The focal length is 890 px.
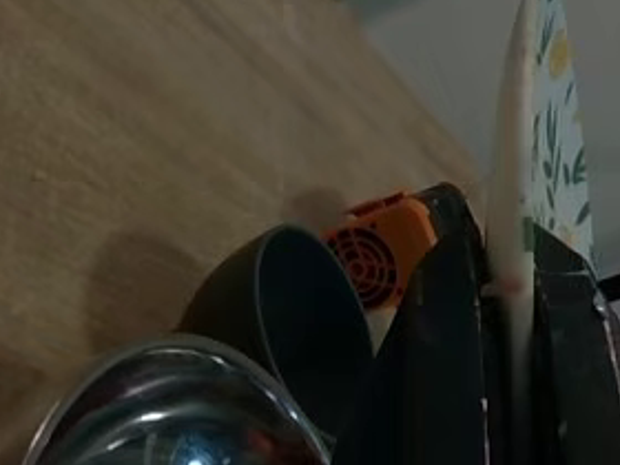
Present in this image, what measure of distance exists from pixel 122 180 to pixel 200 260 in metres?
0.06

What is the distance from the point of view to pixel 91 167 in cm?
38.6

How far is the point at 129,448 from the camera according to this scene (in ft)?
0.96

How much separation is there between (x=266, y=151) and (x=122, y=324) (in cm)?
19.1

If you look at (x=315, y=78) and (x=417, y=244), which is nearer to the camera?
(x=417, y=244)

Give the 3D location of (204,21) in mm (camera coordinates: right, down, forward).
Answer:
(-61, -125, 521)

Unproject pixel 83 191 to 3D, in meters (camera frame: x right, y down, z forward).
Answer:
(-0.091, -0.018, 0.375)

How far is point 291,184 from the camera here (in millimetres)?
550

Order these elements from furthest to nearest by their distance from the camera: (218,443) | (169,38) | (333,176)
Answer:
1. (333,176)
2. (169,38)
3. (218,443)

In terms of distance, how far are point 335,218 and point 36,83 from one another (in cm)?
25.8

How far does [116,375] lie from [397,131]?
20.78 inches

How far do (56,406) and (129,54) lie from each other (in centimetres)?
24.7

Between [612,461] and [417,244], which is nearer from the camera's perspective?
[612,461]

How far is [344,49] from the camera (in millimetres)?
714

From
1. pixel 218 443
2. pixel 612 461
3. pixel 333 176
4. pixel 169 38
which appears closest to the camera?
pixel 612 461

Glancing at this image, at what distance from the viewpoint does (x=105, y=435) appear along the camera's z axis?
0.932ft

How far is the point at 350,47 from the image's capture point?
72.7 cm

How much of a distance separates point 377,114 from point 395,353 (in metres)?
0.66

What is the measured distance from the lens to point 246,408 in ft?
1.02

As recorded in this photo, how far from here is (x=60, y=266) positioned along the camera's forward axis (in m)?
0.35

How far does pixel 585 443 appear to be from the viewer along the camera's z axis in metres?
0.07

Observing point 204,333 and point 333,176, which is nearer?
point 204,333

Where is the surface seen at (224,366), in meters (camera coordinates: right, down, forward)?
(-0.027, 0.043, 0.300)
